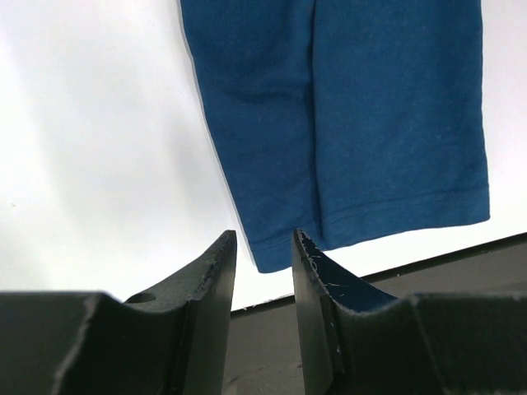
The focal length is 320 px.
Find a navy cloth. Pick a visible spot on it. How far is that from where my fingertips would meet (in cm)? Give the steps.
Where the fingertips would meet: at (260, 235), depth ~ 14.9 cm
Navy cloth: at (342, 103), depth ~ 20.2 cm
Ahead = object depth - fingertip depth = 20.2 - 14.9 = 5.3 cm
Right of the fingertips ~ 5.3 cm
Down from the fingertips ~ -7.9 cm
Straight-line distance = sqrt(ahead**2 + right**2 + down**2) = sqrt(5.3**2 + 5.3**2 + (-7.9)**2) = 10.9 cm
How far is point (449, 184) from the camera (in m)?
0.22
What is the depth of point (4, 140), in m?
0.20
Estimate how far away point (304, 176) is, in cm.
21.8
